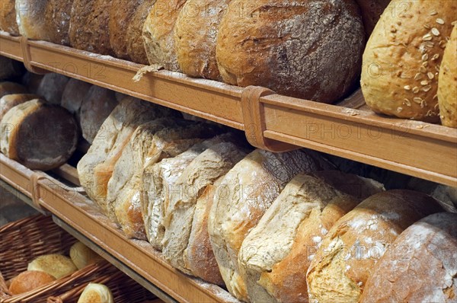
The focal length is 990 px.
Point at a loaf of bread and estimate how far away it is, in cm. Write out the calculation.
Location: (250, 203)
Opposite edges: (217, 261), (281, 153)
Span in pixels = √((281 - 217)² + (261 - 153)²) = 126 px
Physical span ≈ 21.0 cm
Depth = focal length × physical span / span in pixels = 990 × 21.0 / 126 = 165.0 cm
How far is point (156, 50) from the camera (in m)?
1.80
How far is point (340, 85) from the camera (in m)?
1.53
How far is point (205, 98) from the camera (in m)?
1.64
